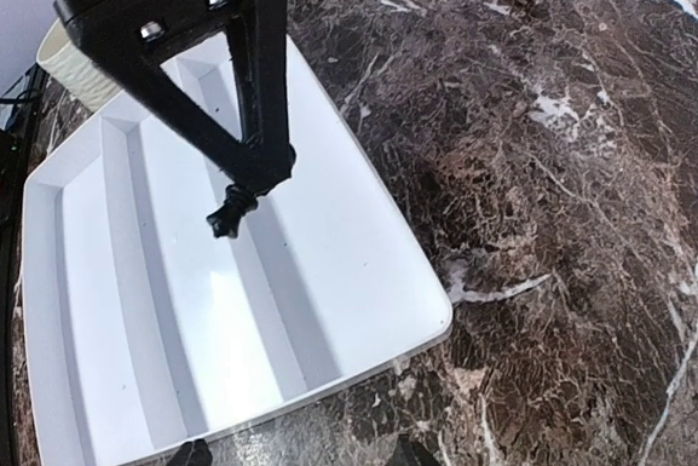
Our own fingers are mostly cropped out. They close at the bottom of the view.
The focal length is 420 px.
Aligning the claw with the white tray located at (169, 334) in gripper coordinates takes 80 mm left and 63 mm down.
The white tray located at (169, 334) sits 169 mm from the gripper's fingertips.
